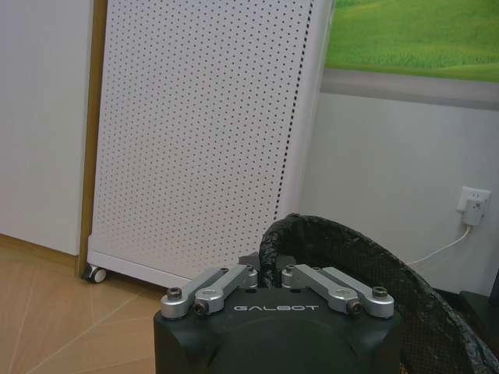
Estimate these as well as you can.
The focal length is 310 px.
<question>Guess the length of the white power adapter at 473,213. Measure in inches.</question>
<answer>3.5 inches.</answer>
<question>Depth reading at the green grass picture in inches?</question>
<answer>38.9 inches.</answer>
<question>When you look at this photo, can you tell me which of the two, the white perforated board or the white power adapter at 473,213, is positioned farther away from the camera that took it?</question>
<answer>The white power adapter.</answer>
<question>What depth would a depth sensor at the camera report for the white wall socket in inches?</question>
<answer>40.7 inches.</answer>
